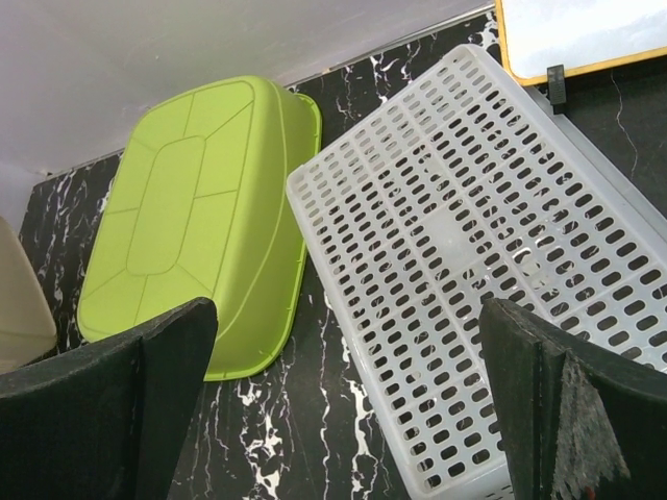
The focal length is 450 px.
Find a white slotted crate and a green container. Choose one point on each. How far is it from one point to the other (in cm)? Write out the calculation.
White slotted crate: at (458, 208), depth ≈ 30.2 cm
Green container: at (200, 239), depth ≈ 44.5 cm
Offset in the image plane ≈ 22.7 cm
Depth offset = 44.5 - 30.2 = 14.3 cm
Straight-line distance = sqrt(offset in the image plane^2 + depth offset^2) = sqrt(22.7^2 + 14.3^2) = 26.8 cm
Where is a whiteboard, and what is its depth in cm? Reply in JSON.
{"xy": [590, 35], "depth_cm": 36.3}
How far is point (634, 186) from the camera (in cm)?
34.8
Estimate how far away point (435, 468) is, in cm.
25.3
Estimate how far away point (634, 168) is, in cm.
35.5
